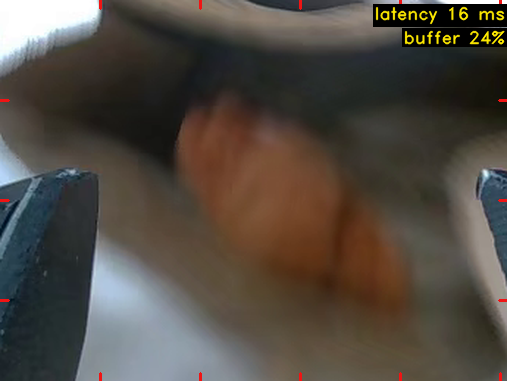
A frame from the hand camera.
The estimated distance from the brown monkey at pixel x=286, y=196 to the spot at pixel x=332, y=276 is 3.0 centimeters.
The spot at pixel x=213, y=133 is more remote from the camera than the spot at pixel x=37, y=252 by 13.8 centimeters.
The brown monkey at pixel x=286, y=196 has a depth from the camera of 20.1 centimeters.
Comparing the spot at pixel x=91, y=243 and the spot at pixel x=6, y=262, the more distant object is the spot at pixel x=91, y=243.
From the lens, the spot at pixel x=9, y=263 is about 6.5 centimeters away.
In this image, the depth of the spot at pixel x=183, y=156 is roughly 21.0 centimeters.
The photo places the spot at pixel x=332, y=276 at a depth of 19.4 centimeters.
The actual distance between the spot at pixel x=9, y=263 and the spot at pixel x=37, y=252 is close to 0.4 centimeters.
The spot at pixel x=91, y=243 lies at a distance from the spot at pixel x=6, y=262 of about 2.8 centimeters.
